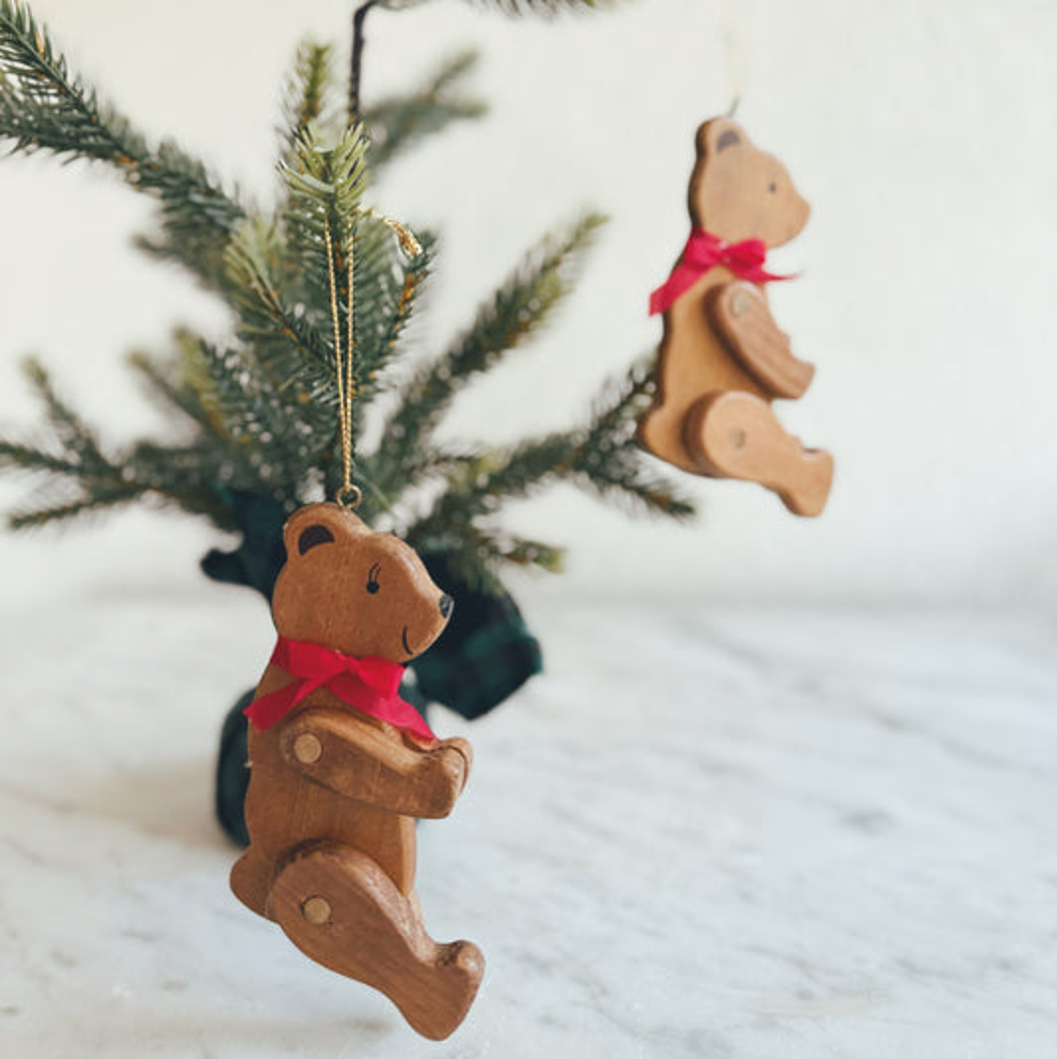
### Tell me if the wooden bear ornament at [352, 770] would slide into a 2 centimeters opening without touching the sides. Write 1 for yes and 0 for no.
0

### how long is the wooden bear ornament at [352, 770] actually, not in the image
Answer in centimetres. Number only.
10.4

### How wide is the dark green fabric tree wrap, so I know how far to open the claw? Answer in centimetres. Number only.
8.2

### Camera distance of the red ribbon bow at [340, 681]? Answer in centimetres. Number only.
34.2

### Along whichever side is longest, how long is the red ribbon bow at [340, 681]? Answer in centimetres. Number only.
3.5

